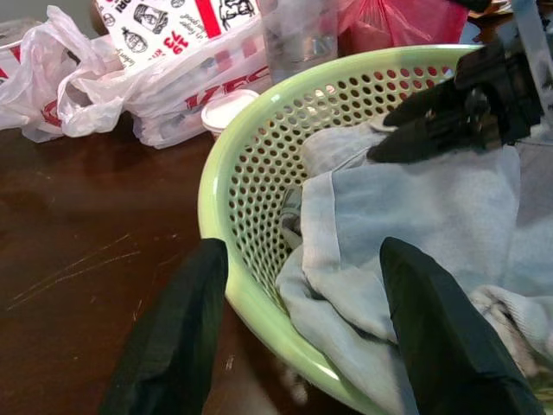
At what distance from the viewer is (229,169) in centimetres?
22.4

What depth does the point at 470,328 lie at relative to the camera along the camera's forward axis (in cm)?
6.7

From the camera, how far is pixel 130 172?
1.275ft

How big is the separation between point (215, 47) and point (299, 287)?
0.963ft

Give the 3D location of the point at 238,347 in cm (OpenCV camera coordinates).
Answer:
(-2.7, 9.3, 23.2)

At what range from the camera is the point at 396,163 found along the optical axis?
235 mm

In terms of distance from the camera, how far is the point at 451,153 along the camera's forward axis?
0.221m

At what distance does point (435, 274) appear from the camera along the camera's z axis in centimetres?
8.0

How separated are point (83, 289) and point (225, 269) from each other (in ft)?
0.789

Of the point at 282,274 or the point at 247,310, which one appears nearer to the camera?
the point at 247,310

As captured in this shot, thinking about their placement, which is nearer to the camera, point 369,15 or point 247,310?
point 247,310

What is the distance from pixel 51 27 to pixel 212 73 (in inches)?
7.36

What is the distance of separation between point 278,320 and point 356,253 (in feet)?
0.246

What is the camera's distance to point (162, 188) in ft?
1.183

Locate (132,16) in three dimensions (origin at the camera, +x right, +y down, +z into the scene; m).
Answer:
(-0.153, -0.199, 0.370)

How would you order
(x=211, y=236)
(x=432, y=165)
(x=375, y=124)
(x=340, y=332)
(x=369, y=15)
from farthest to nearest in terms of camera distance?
1. (x=369, y=15)
2. (x=375, y=124)
3. (x=432, y=165)
4. (x=211, y=236)
5. (x=340, y=332)

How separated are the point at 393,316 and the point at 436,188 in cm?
14.4

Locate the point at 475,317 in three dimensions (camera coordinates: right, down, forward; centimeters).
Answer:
(3.9, 2.2, 7.0)

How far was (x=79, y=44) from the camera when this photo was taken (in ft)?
1.271

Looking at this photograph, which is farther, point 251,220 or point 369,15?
point 369,15

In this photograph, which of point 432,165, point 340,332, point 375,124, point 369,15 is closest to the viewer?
point 340,332

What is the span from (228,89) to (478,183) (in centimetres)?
28.4

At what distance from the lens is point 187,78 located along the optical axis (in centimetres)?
37.4
